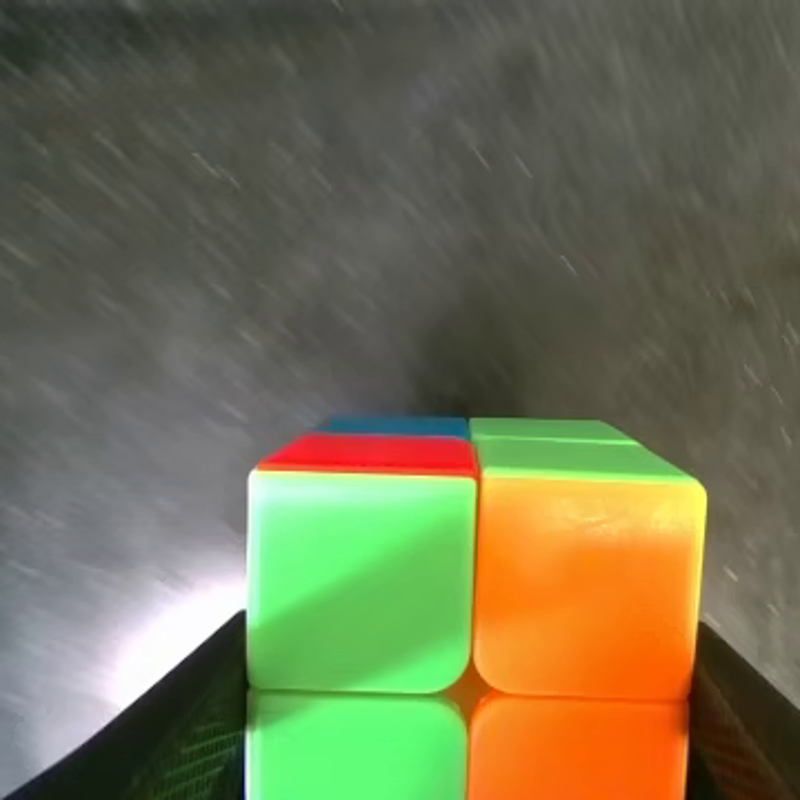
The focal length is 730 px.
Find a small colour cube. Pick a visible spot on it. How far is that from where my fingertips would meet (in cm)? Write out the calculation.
Where the fingertips would meet: pixel (471, 630), depth ≈ 9.9 cm
Small colour cube: pixel (307, 752), depth ≈ 8.2 cm
Ahead = object depth − fingertip depth = 8.2 − 9.9 = -1.7 cm
Right of the fingertips ≈ -1.9 cm
Down from the fingertips ≈ 0.8 cm
Total distance = √(ahead² + right² + down²) = √((-1.7)² + (-1.9)² + 0.8²) = 2.7 cm
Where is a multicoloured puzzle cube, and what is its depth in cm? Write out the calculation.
Location: (476, 547)
Edge pixels: (250, 608), (696, 608)
Apparent size = 696 − 250 = 446 px
Actual size ≈ 5.1 cm
Distance = focal length × actual size ÷ apparent size = 730 × 5.1 ÷ 446 = 8.3 cm
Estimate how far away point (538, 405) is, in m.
0.179
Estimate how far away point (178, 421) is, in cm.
17.5
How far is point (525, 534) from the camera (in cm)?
8.2
